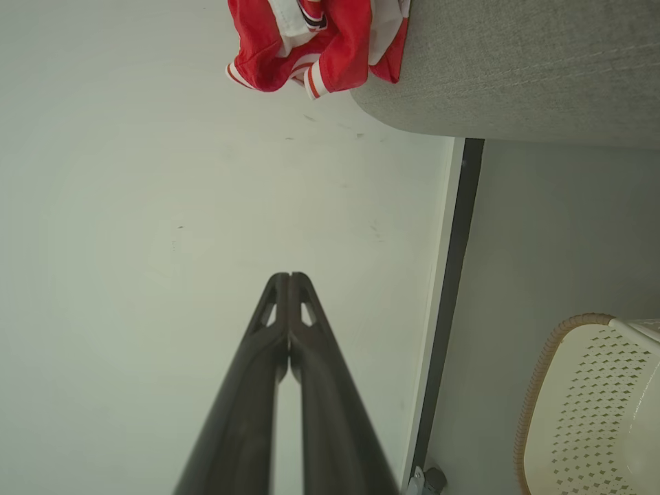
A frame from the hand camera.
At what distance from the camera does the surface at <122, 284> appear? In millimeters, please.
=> 623 millimeters.
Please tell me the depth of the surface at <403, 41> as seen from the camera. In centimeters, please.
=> 26.7 centimeters.
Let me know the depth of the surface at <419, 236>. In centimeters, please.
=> 71.8 centimeters.
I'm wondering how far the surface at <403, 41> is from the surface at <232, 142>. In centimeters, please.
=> 38.5 centimeters.
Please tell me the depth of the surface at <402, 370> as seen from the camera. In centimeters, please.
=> 84.8 centimeters.
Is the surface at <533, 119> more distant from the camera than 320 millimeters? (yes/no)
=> No.
